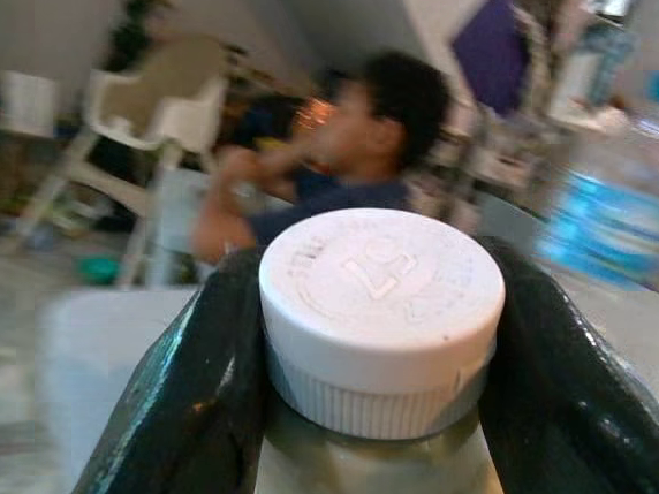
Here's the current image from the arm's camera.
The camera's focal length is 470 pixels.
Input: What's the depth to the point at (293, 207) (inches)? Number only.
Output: 29.8
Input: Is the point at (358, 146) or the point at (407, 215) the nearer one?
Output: point at (407, 215)
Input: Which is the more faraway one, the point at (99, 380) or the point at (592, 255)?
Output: point at (592, 255)
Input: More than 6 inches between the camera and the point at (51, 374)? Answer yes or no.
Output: Yes.
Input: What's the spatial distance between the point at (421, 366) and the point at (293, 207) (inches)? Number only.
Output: 27.8
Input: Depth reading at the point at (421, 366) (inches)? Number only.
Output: 2.3
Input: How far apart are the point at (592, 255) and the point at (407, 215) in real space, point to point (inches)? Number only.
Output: 9.0
